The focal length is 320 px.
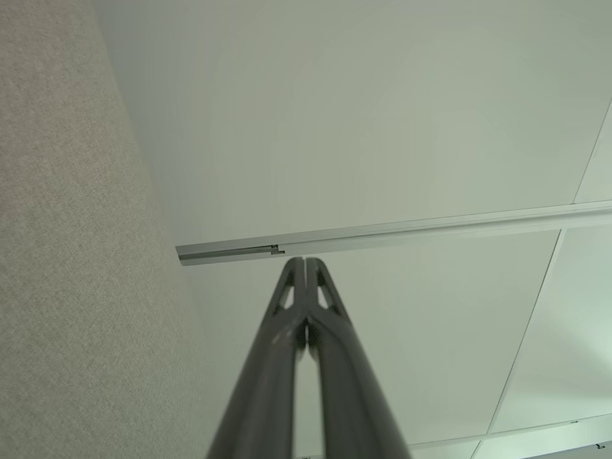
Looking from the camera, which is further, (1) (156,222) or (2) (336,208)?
(2) (336,208)

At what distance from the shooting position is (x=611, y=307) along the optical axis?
0.987 meters

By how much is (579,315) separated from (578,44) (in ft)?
2.779

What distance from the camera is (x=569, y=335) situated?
3.403 ft

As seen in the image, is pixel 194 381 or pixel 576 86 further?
pixel 576 86

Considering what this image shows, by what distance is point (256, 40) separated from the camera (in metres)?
0.570

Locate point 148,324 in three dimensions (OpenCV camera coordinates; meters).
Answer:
(-0.156, 0.094, 0.311)

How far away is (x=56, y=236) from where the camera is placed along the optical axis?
8.21 inches

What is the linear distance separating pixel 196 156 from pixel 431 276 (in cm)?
67.6

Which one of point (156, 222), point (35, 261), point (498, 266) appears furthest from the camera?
point (498, 266)

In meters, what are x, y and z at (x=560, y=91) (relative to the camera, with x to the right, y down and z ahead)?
(0.534, -0.290, 0.644)

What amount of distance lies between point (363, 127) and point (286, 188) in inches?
8.24

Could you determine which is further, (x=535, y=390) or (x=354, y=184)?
(x=535, y=390)

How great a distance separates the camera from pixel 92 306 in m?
0.234

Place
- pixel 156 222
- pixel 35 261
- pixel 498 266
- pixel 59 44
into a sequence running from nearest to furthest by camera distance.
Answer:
pixel 35 261, pixel 59 44, pixel 156 222, pixel 498 266

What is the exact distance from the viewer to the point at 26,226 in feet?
0.608

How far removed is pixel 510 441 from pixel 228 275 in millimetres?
1550

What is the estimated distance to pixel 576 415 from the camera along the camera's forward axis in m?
1.319

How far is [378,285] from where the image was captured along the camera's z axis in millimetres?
869

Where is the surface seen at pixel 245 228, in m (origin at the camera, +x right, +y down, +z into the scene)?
(-0.141, -0.004, 0.749)

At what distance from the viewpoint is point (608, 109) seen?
2.204 ft

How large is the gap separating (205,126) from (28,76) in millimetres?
438

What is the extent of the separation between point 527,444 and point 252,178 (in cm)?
180.8
